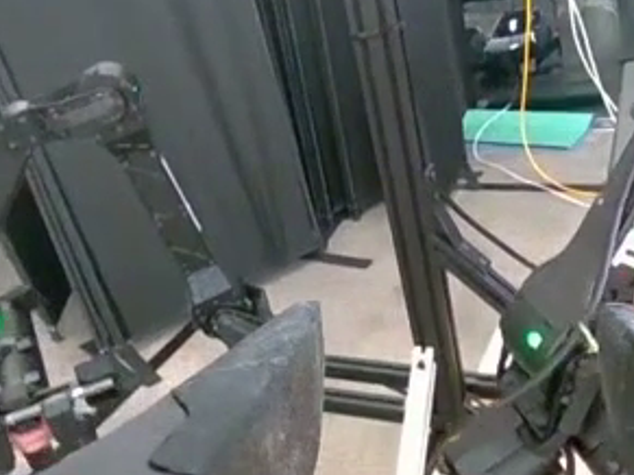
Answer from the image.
The point at (86, 33) or the point at (421, 86): which one is farther away from the camera? The point at (421, 86).
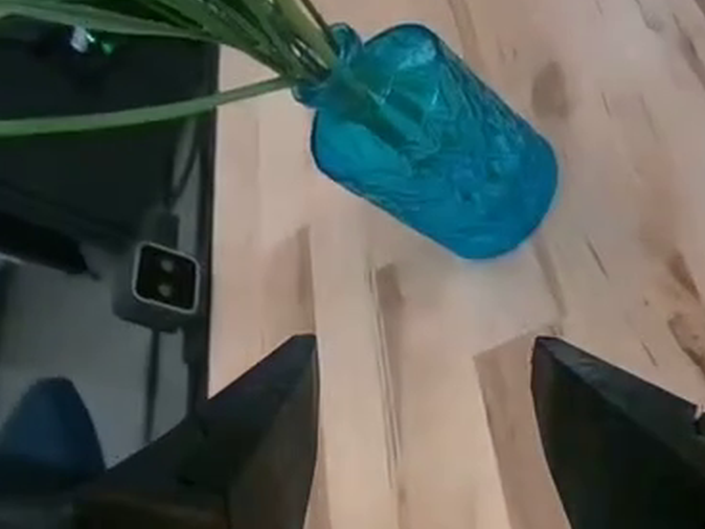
The point at (290, 211) or the point at (508, 181): which one is farther away from the camera? The point at (290, 211).
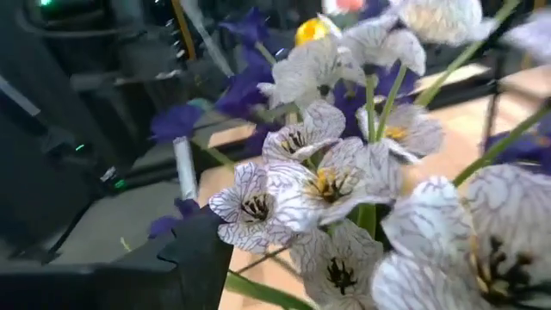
The point at (193, 195) or the point at (200, 240): which one is farther away from the camera? The point at (193, 195).
